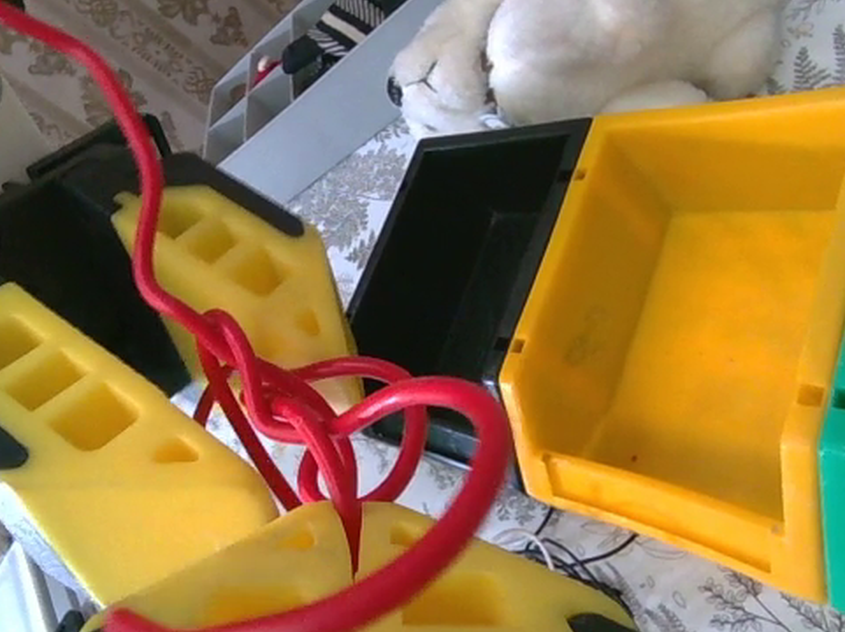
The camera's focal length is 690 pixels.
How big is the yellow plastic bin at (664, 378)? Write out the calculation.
True span ≈ 17.9 cm
Opposite edges: (655, 536), (716, 103)
Apparent span = √((716 − 655)² + (536 − 103)²) = 437 px
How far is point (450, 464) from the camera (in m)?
0.397
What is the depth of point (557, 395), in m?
0.311
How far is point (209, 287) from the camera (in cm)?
12.7
